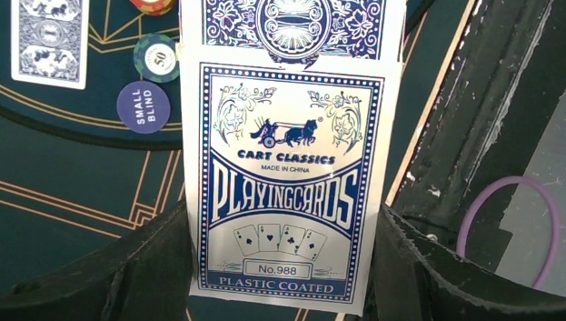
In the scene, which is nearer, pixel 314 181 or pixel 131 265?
pixel 131 265

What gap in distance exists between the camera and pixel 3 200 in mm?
383

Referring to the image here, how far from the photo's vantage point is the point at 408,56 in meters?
0.35

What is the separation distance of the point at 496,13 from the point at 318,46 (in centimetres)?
30.8

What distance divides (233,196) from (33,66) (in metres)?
0.31

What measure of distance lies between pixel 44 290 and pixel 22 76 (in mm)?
348

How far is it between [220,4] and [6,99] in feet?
1.10

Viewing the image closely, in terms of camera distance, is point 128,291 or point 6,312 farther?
point 128,291

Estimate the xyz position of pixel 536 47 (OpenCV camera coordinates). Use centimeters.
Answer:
(23.5, -10.4, 34.2)

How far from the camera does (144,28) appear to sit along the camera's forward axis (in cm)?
34.0

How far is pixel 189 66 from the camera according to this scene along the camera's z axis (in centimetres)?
11.4

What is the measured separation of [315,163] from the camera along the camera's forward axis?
0.399ft

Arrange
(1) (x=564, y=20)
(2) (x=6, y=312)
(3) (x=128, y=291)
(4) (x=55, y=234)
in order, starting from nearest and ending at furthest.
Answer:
(2) (x=6, y=312) < (3) (x=128, y=291) < (1) (x=564, y=20) < (4) (x=55, y=234)

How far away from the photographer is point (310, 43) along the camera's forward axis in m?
0.11

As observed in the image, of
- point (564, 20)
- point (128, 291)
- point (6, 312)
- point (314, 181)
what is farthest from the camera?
point (564, 20)

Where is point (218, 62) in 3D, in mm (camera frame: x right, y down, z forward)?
(-19, -29, 113)

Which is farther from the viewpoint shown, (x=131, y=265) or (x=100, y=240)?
(x=100, y=240)

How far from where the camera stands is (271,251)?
114mm

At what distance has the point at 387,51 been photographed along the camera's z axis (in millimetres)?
112

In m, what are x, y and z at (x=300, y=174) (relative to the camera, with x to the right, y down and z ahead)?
(0.006, 0.004, 0.123)

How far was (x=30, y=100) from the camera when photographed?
1.166ft

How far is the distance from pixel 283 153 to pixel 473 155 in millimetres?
309

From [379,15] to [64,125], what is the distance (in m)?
0.34
